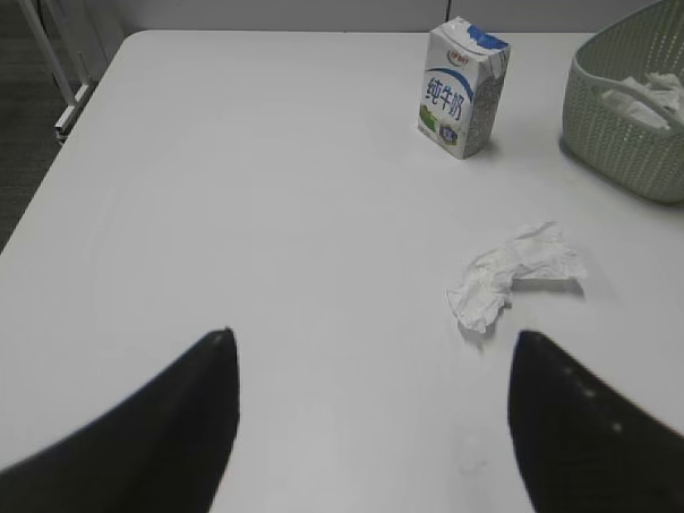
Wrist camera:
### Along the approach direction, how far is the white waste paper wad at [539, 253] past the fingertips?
Roughly 29.7 centimetres ahead of the tips.

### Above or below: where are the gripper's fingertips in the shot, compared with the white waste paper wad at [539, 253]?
The gripper's fingertips appear below the white waste paper wad at [539, 253] in the shot.

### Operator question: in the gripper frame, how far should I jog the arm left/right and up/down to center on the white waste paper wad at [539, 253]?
You'd move 13.2 centimetres right and 9.9 centimetres down.

